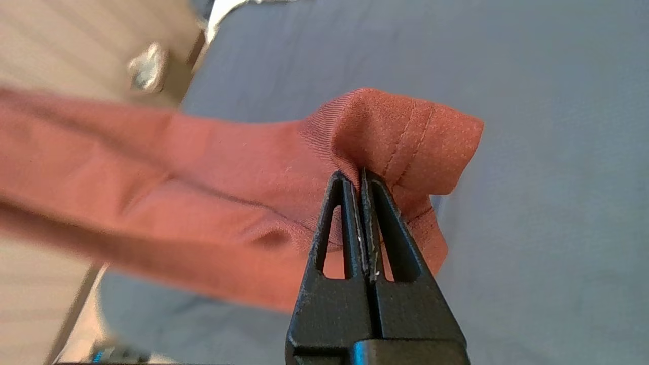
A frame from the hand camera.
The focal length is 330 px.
[INFO] more distant: the point at (632, 264) or the point at (37, 82): point at (37, 82)
[INFO] more distant: the point at (245, 336) or the point at (620, 221): point at (245, 336)
[INFO] more distant: the point at (502, 337) or the point at (255, 335): point at (255, 335)
[INFO] measured depth of the point at (567, 26) (inches): 18.7
[INFO] Euclidean the point at (245, 336)–the point at (37, 82) (inches): 35.1
[INFO] line length the point at (255, 335) to the point at (620, 221) (inches): 20.1
